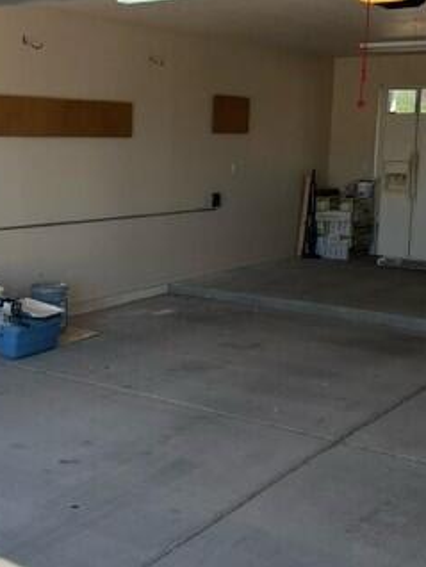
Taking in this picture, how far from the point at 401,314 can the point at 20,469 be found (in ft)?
13.5

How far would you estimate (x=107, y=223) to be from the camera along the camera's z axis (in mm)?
7367

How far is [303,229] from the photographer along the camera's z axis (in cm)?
1033

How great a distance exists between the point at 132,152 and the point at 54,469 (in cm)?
422

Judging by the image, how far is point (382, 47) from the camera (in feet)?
30.7

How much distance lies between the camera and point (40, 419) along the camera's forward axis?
14.8 ft

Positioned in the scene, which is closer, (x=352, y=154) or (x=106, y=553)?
(x=106, y=553)

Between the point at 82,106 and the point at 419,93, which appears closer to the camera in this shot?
the point at 82,106

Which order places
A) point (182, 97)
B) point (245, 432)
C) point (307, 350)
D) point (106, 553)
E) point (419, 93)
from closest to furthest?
point (106, 553), point (245, 432), point (307, 350), point (182, 97), point (419, 93)

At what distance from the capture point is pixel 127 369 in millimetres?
5535

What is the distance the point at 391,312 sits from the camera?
7.12 metres

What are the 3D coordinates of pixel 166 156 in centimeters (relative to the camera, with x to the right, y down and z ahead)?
(-45, -121, 795)

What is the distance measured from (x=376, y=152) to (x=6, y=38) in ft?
17.4

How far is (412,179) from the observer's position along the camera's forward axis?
9.66 m

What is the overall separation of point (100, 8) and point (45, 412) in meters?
3.44

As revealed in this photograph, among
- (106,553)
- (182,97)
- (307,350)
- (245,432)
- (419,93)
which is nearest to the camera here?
(106,553)

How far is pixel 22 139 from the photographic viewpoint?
6.41 meters

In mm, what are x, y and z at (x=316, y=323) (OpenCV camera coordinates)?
(866, 339, 7155)

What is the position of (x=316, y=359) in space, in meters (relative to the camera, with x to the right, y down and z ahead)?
(0.72, 0.53, 5.98)

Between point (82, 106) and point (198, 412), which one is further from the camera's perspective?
point (82, 106)

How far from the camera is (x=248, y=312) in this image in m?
7.53

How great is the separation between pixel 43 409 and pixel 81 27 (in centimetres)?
352

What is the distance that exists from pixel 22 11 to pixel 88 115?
3.41 ft
